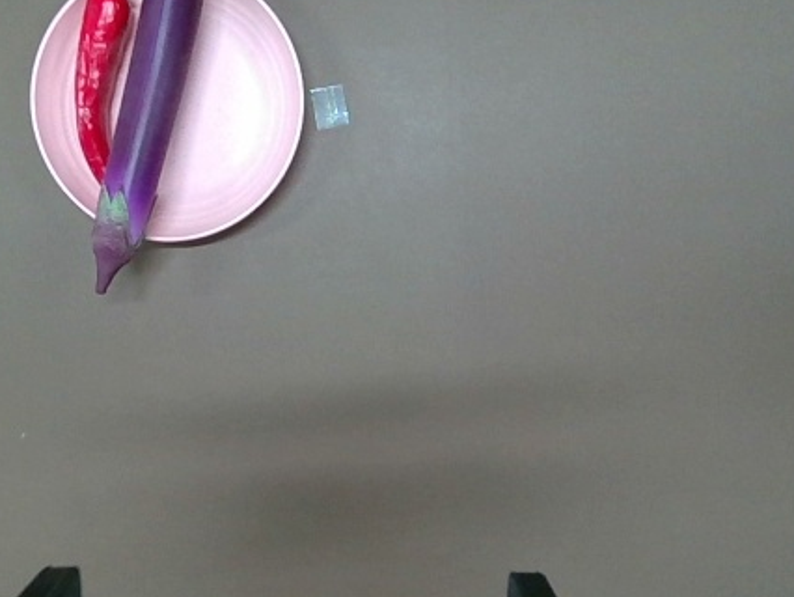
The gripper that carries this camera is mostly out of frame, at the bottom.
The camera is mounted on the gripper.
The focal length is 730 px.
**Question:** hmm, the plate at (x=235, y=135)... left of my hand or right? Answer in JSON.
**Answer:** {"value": "left"}

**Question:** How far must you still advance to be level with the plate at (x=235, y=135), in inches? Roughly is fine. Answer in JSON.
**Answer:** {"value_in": 15}

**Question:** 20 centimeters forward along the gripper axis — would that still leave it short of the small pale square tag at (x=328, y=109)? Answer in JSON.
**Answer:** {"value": true}

